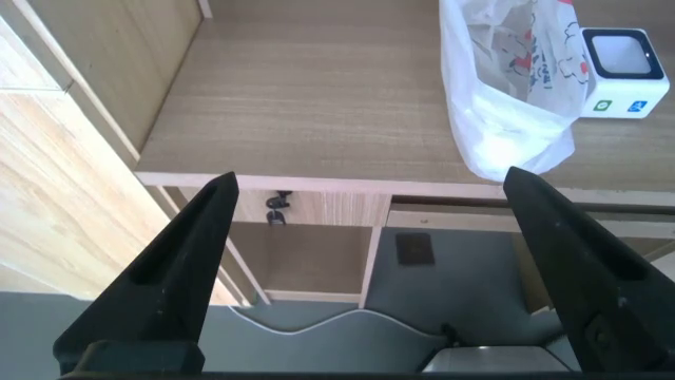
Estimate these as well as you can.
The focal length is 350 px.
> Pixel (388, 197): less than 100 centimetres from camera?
yes
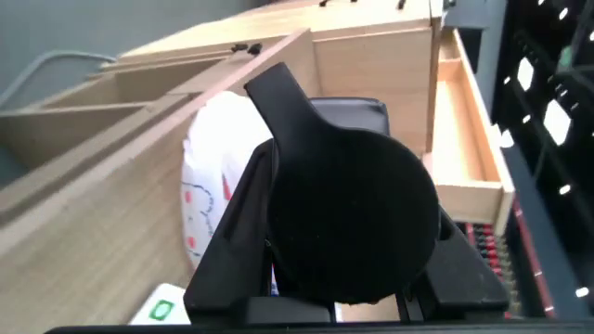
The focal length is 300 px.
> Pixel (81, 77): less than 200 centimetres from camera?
yes
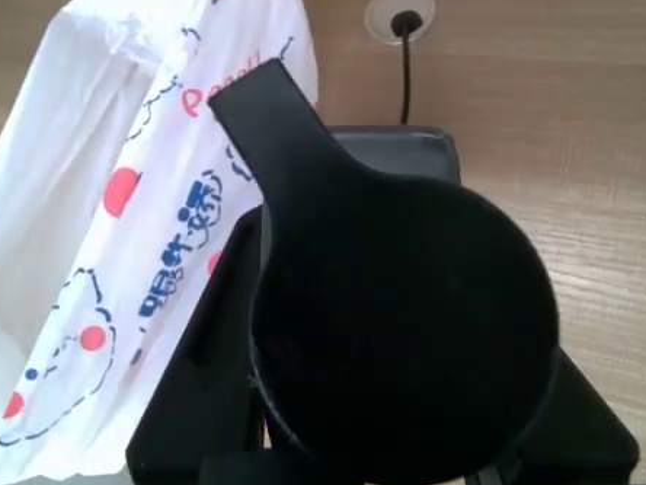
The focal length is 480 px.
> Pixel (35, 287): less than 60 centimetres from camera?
yes
